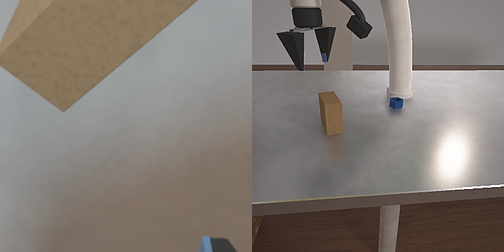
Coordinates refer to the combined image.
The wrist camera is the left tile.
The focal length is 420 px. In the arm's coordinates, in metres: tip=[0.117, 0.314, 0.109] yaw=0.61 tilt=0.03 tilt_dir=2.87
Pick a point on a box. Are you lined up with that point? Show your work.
Box: pixel (99, 1)
Where the gripper would land: (93, 25)
Error right in the image ≈ 0.007 m
Error up in the image ≈ 0.050 m
Image right, in the arm's axes = (cos(yaw), sin(yaw)) = (cos(0.61), sin(0.61)) = (0.820, 0.573)
Image up, in the arm's axes = (-sin(yaw), cos(yaw)) = (-0.573, 0.820)
Move = error right × image right + error up × image up = 0.007 × (0.820, 0.573) + 0.050 × (-0.573, 0.820) = (-0.023, 0.045) m
Goal = tip + move = (0.117, 0.314) + (-0.023, 0.045) = (0.094, 0.359) m
Distance to move = √((-0.023)² + 0.045²) = 0.051 m
Lined up (within 0.02 m)? 0.051 ≥ 0.02, so no
